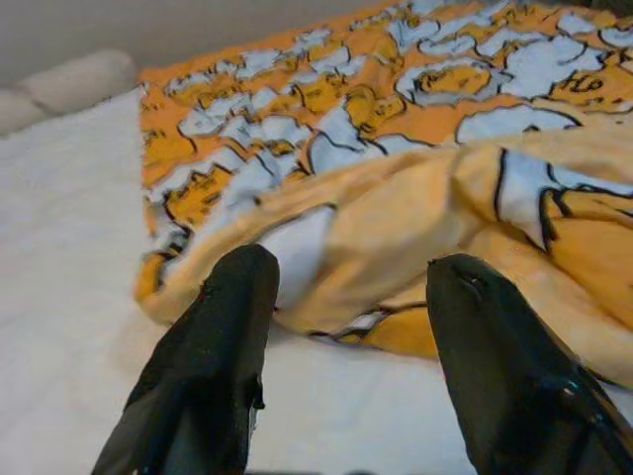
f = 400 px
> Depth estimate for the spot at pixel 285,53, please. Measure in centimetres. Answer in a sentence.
The distance between the lens and the spot at pixel 285,53 is 100.6 centimetres.
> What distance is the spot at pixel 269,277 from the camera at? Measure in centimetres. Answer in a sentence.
Along the camera's viewing axis, the spot at pixel 269,277 is 9.7 centimetres out.
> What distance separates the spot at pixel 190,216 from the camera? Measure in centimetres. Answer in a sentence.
The spot at pixel 190,216 lies at roughly 50.2 centimetres from the camera.
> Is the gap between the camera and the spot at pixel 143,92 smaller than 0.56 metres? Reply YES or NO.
NO
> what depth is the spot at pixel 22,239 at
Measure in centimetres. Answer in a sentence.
From the viewpoint of this photo, the spot at pixel 22,239 is 58.7 centimetres away.
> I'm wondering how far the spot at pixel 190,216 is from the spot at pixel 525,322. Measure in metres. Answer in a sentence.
The distance of the spot at pixel 525,322 from the spot at pixel 190,216 is about 0.479 metres.
